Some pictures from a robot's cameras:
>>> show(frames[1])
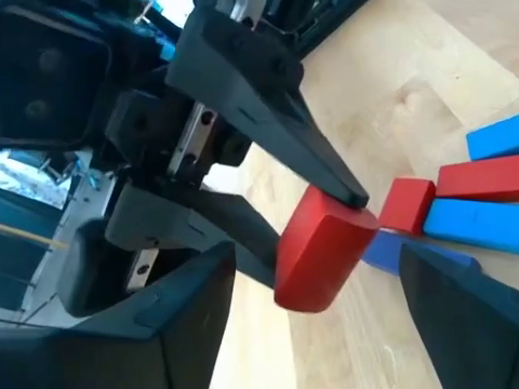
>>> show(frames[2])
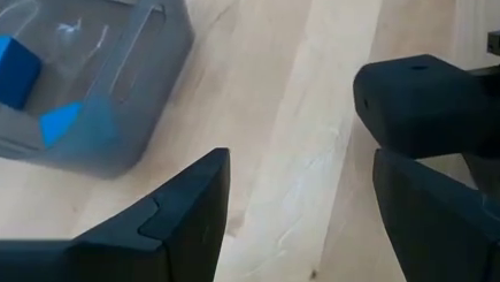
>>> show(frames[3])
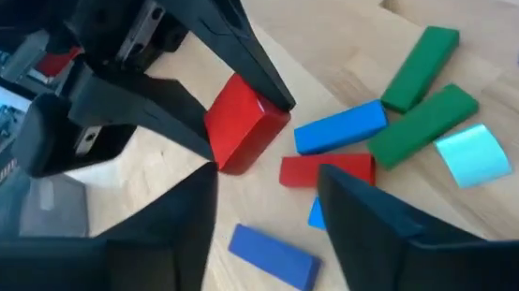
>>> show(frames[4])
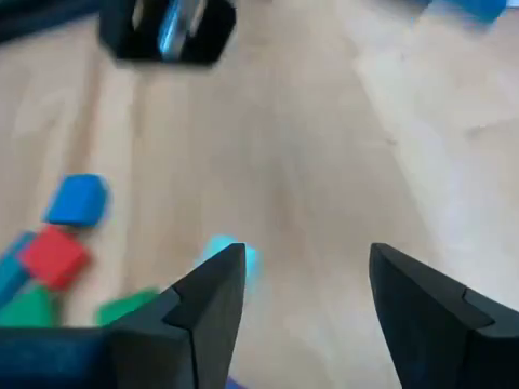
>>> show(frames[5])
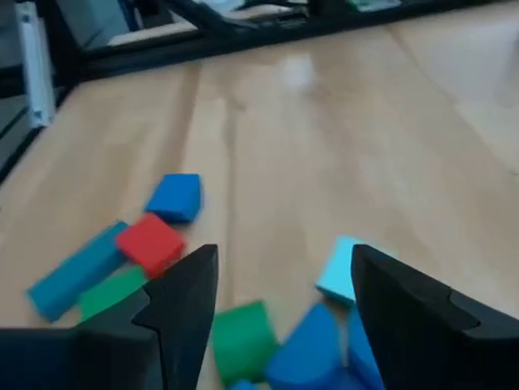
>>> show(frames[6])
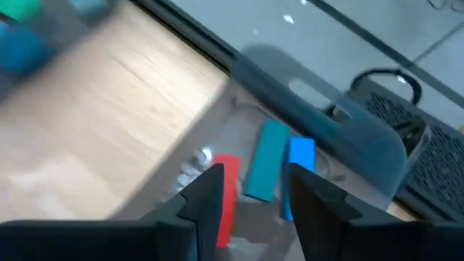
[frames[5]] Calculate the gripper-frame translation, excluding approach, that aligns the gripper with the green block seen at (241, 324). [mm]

Left 15 mm; down 64 mm.

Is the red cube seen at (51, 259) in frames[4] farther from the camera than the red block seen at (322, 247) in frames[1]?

Yes.

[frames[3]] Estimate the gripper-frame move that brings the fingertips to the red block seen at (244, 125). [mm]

Left 10 mm; up 17 mm; forward 11 mm.

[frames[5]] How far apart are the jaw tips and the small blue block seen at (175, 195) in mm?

151 mm.

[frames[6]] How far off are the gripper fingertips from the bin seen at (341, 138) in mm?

128 mm.

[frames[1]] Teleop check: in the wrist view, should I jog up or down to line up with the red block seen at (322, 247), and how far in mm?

Up 11 mm.

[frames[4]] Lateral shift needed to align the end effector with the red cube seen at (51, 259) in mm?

Left 154 mm.

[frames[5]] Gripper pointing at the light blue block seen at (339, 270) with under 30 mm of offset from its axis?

No.

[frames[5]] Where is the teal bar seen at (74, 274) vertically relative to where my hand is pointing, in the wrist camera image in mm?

Down 66 mm.

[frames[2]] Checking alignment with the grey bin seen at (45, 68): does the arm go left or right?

Left.

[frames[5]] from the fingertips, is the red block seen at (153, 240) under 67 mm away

No.

